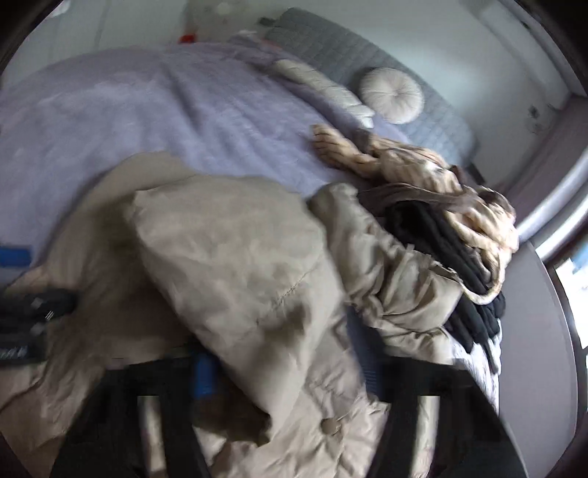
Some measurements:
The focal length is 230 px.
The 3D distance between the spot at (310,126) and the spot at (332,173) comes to 20.3cm.
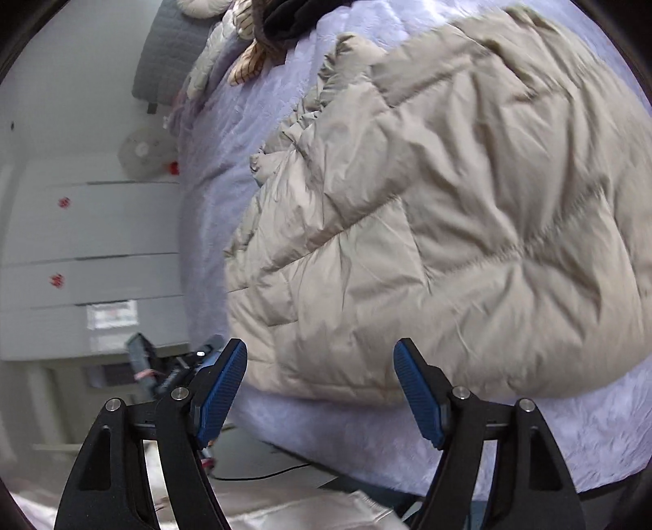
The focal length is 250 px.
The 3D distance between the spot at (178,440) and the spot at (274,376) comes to 30.8cm.
